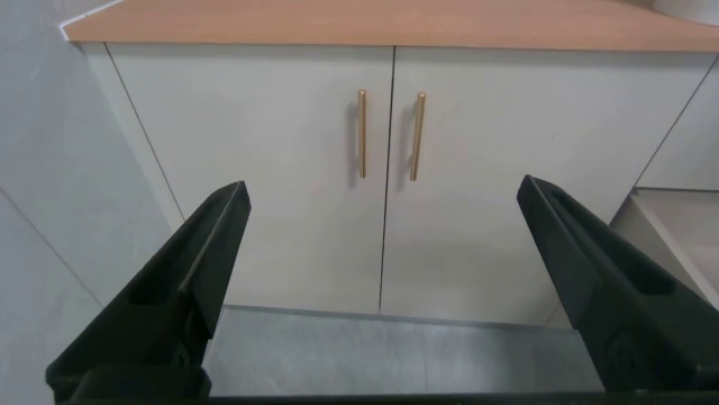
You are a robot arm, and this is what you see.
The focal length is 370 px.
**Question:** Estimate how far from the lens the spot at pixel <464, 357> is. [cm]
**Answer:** 90.6 centimetres from the camera.

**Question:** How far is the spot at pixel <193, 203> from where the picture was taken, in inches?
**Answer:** Depth: 26.4 inches.

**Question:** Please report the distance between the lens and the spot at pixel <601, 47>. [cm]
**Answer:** Somewhere near 42.8 centimetres.

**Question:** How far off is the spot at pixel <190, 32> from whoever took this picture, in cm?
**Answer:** About 45.6 centimetres from the camera.

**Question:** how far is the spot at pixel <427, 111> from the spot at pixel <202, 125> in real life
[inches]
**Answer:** It comes to 13.5 inches.

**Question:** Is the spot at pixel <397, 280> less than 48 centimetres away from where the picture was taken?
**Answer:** no

